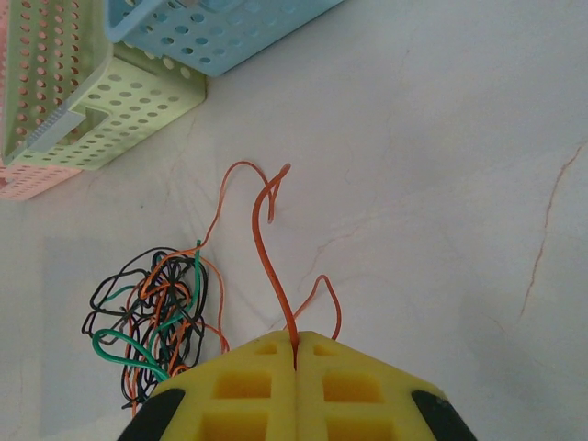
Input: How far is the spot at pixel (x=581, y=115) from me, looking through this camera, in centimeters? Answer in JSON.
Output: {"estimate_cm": 14.2}
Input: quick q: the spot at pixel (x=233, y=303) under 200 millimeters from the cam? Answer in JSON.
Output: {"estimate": false}
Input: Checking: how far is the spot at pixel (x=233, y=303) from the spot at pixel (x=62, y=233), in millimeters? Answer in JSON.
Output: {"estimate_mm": 310}
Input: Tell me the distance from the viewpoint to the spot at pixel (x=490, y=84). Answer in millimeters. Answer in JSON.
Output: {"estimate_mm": 163}
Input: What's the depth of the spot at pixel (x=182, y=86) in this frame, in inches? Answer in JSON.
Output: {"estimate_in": 10.6}
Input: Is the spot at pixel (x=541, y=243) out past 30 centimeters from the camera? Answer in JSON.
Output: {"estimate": false}
